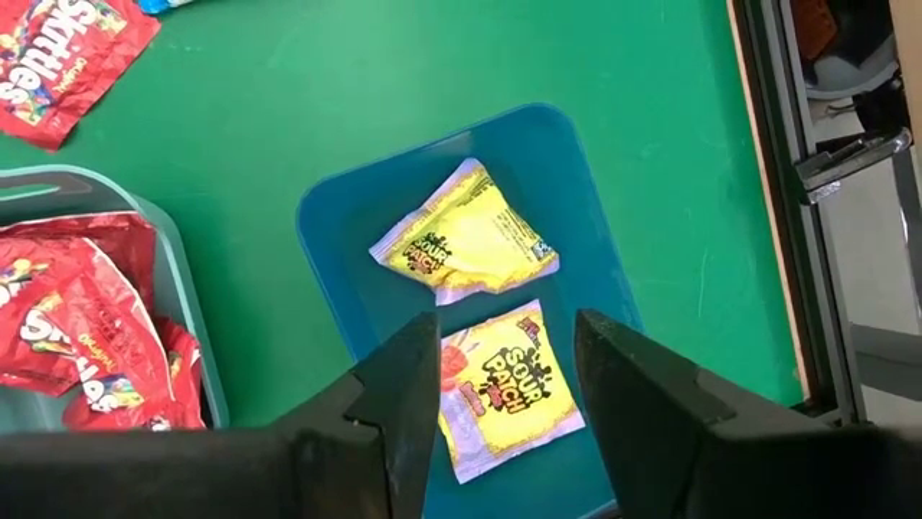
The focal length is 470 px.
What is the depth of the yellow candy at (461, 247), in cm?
24.1
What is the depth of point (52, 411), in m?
0.223
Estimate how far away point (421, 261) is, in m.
0.235
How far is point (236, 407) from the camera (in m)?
0.245
